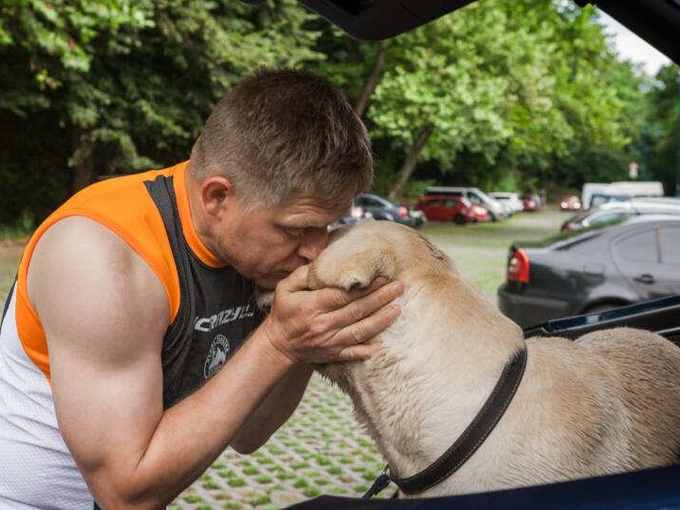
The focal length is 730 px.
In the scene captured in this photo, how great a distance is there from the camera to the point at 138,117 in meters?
19.7

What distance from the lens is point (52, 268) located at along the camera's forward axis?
166 centimetres

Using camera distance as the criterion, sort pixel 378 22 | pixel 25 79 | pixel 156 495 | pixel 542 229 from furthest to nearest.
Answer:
pixel 542 229 → pixel 25 79 → pixel 378 22 → pixel 156 495

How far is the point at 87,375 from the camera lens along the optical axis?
1632mm

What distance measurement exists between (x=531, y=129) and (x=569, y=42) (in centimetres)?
1160

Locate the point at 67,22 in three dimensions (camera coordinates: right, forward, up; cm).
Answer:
(-557, 1458, 476)

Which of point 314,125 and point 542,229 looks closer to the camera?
point 314,125

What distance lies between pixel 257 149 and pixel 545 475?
101 cm

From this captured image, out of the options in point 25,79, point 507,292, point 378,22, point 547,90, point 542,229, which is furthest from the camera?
point 542,229

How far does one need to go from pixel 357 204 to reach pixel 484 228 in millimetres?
9690

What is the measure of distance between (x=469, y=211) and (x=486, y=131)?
12.3 metres

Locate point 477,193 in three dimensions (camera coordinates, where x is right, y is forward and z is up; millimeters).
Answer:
(7859, 42036, 3547)

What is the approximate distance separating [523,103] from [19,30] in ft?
61.7

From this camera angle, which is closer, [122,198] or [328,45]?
[122,198]

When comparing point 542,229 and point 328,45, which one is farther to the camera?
point 542,229

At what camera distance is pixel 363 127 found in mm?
2019

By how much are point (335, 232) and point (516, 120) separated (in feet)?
88.8

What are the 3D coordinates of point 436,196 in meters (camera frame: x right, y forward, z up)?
(5.32, 40.31, 3.20)

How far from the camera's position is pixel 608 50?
2449cm

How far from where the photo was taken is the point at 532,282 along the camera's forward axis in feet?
28.5

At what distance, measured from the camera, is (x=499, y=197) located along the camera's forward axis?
51.0 m

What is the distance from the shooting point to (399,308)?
1765 mm

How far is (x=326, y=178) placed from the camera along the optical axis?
187 centimetres
